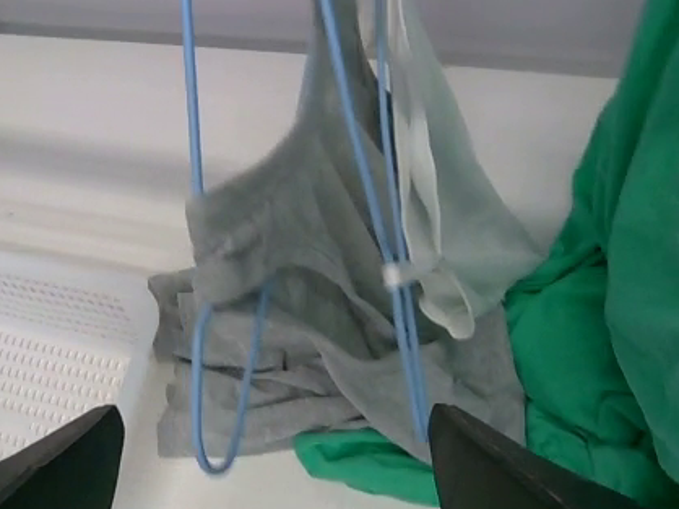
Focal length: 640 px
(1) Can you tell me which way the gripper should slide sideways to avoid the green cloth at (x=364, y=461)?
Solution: left
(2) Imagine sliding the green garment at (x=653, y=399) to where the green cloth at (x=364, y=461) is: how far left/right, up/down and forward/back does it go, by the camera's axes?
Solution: left 99 mm, down 68 mm, forward 228 mm
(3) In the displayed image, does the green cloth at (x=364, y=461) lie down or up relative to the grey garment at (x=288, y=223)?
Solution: down
